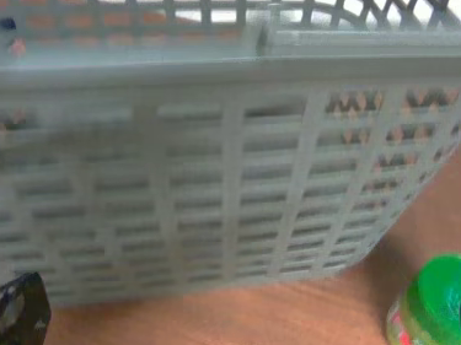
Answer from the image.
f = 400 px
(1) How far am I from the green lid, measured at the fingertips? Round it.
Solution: It measures 9 inches.
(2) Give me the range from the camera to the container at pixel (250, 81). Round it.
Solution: Roughly 6 inches.
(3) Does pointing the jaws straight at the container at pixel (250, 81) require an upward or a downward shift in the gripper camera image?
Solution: Go up.
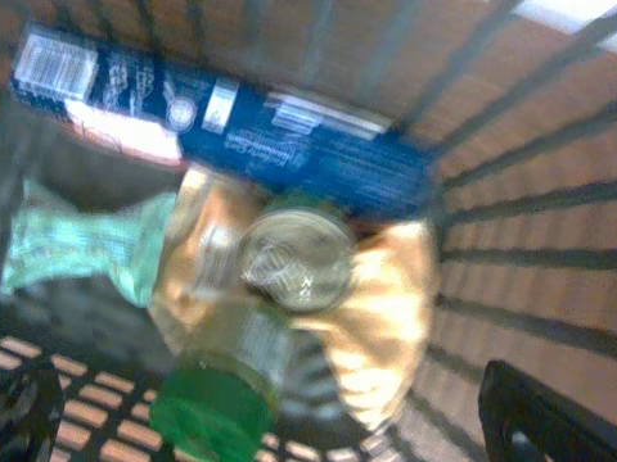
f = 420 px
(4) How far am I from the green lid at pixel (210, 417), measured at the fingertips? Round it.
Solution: It measures 5 inches.
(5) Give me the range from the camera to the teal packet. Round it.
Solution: Roughly 11 inches.
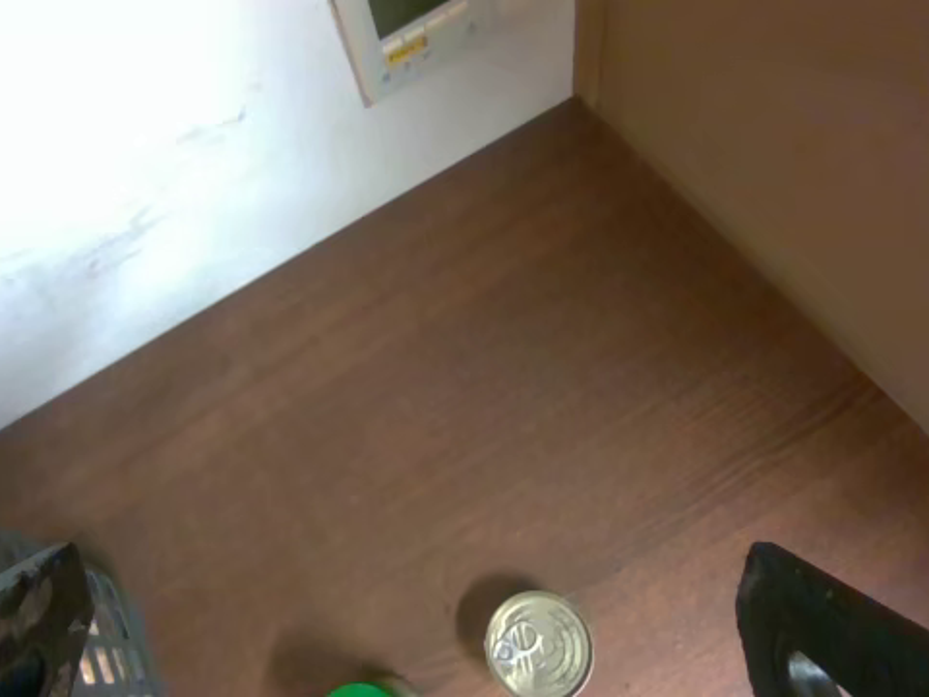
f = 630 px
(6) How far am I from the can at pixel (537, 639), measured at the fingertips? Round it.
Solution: It measures 16 inches.
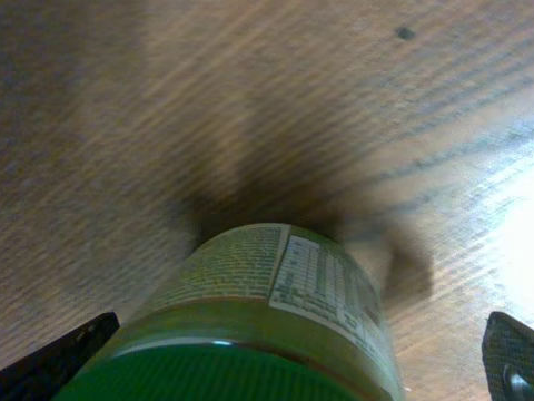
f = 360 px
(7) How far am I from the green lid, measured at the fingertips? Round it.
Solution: It measures 2 inches.
